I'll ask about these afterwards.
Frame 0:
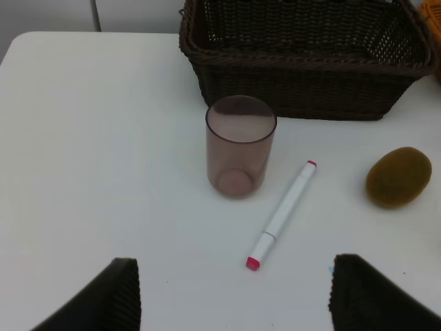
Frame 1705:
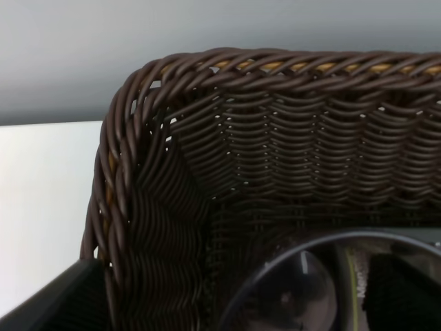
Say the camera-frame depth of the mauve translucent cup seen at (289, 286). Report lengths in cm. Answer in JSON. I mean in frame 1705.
{"answer_cm": 19.3}
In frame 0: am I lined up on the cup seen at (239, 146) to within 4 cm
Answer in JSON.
{"answer": false}
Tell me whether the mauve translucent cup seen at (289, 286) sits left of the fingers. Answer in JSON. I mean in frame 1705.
{"answer": false}
